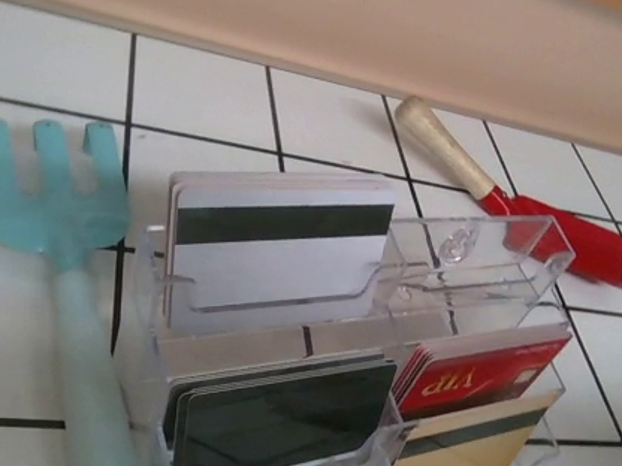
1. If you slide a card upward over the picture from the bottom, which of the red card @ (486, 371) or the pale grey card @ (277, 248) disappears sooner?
The red card
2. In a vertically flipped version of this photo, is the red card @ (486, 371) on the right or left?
Right
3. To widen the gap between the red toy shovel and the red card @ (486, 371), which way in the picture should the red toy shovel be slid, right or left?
Right
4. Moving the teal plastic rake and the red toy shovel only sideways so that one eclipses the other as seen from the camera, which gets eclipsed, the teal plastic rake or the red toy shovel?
The red toy shovel
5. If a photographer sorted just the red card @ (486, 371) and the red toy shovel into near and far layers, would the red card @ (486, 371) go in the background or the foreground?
The foreground
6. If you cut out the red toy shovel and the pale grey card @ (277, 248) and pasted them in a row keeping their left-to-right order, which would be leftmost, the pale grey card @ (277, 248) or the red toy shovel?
The pale grey card
